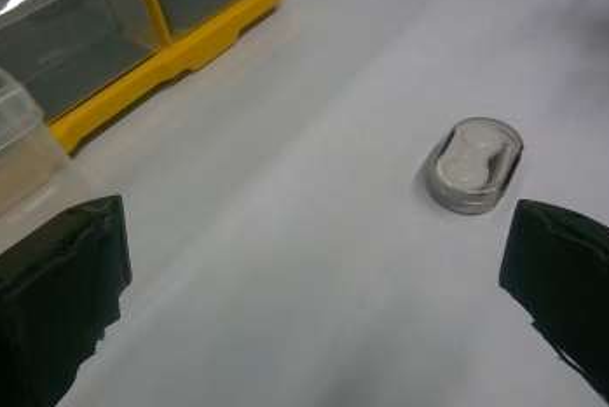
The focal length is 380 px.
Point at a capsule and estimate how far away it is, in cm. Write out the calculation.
Location: (473, 165)
Opposite edges: (436, 146), (508, 181)
Apparent span = √((508 − 436)² + (181 − 146)²) = 80 px
True span ≈ 4.2 cm
Depth = focal length × true span / apparent span = 380 × 4.2 / 80 = 19.9 cm
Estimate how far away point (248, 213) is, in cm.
22.5
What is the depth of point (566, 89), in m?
0.261
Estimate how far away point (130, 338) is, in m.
0.187
